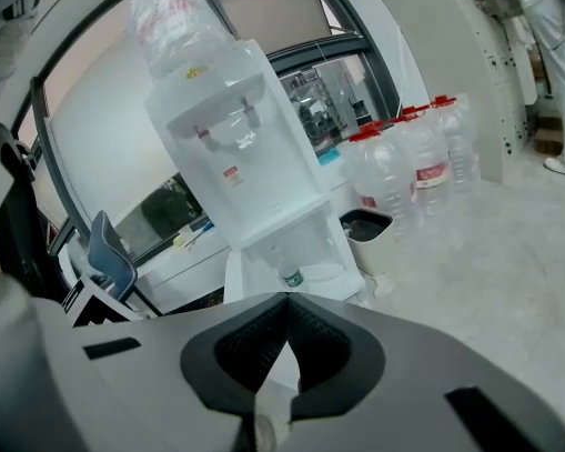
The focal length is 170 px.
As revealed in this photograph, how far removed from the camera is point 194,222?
1053 millimetres

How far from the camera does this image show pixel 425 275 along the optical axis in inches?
18.49

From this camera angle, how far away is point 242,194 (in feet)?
1.341

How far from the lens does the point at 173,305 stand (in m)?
0.900

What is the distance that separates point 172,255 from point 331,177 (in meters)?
0.906

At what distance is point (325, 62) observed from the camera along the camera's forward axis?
2.812 feet

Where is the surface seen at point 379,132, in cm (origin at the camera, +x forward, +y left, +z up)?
(51.5, -36.2, 34.8)

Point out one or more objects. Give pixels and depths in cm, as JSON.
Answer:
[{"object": "small bottle", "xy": [290, 279], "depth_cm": 57.0}]

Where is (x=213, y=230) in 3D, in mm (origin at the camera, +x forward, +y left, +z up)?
(816, 346, -25)

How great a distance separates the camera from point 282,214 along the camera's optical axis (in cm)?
42.5

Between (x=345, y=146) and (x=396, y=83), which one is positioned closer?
(x=345, y=146)

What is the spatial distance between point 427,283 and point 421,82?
1.152 meters

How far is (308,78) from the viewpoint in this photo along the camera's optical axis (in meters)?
0.940

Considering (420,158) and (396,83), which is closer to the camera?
(420,158)

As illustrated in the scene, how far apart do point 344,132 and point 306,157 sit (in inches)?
42.41

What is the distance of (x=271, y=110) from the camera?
335 mm

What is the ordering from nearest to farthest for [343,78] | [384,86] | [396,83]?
1. [396,83]
2. [384,86]
3. [343,78]

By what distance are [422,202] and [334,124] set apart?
882mm
